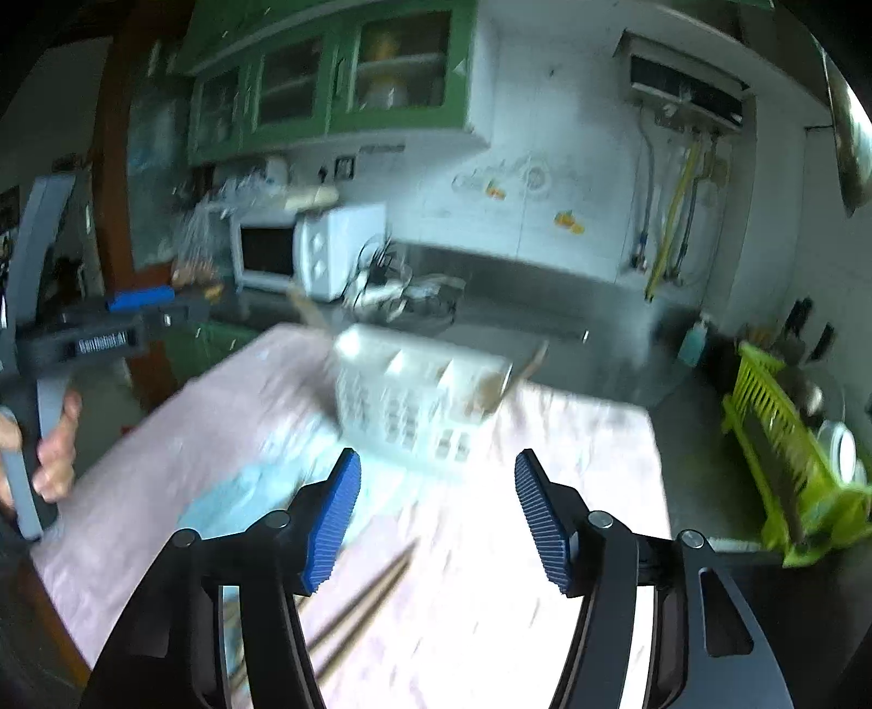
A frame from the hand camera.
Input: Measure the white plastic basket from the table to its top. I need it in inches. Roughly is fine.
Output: approx. 6 inches
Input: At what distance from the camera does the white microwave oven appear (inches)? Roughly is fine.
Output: approx. 32 inches
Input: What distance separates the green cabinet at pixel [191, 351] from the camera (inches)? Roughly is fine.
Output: approx. 38 inches
